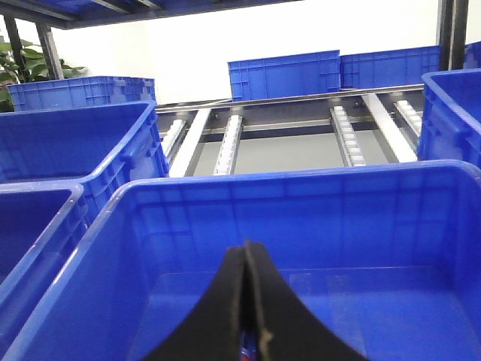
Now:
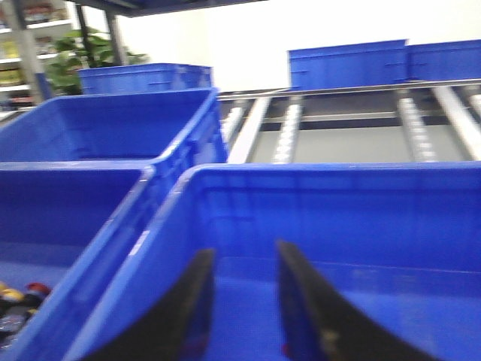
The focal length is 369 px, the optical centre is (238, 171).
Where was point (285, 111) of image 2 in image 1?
[226, 122]
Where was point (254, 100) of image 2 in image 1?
[196, 111]
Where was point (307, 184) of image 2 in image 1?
[239, 195]
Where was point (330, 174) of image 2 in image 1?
[261, 184]
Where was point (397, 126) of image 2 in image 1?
[332, 133]
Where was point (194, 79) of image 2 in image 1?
[134, 91]
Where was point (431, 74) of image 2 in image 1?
[363, 82]
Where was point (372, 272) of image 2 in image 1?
[308, 275]
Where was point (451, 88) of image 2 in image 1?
[379, 95]
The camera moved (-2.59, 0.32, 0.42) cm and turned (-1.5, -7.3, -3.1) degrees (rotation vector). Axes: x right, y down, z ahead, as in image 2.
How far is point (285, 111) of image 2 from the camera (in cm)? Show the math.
Match in image 1: (226, 122)
Lens distortion: small
With the camera's turn undone = (226, 122) rotated by (1.5, 7.3, 3.1) degrees = (276, 113)
Disparity in x = 276 − 285 = -9 px, too small to triangulate
Estimated depth ≈ 112.9 cm
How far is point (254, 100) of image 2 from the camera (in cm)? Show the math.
Match in image 1: (196, 111)
Lens distortion: small
With the camera's turn undone = (196, 111) rotated by (1.5, 7.3, 3.1) degrees = (247, 100)
Disparity in x = 247 − 254 = -7 px, too small to triangulate
Estimated depth ≈ 113.8 cm
